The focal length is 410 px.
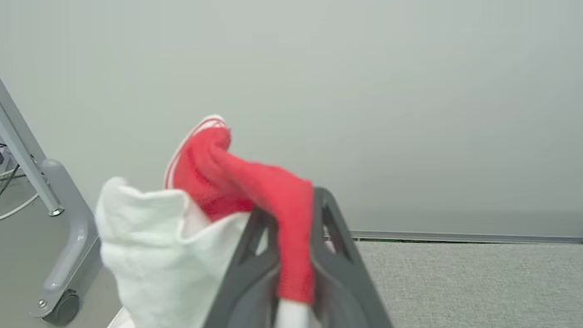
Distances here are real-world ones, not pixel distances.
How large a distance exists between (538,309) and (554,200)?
0.400 metres

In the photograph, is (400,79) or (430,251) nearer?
(430,251)

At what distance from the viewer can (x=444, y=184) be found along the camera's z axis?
2.109 feet

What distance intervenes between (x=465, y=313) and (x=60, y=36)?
1.979ft

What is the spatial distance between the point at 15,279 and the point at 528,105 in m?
0.953

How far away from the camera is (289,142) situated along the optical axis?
0.635 metres

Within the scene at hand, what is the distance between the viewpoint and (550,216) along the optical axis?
653 millimetres

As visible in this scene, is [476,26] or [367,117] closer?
[476,26]

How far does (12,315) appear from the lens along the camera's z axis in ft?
2.430

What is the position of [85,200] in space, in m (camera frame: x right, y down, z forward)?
(-0.404, 0.072, 0.805)

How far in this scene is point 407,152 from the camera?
0.615 m

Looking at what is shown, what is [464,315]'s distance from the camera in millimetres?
306

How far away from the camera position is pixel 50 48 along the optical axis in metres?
0.590

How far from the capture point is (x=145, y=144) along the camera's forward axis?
0.684 metres

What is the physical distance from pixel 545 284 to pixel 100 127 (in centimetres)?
64.8

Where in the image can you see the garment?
(164, 259)

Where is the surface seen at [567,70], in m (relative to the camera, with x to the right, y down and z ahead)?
(0.343, -0.116, 0.493)

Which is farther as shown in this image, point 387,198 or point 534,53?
point 387,198
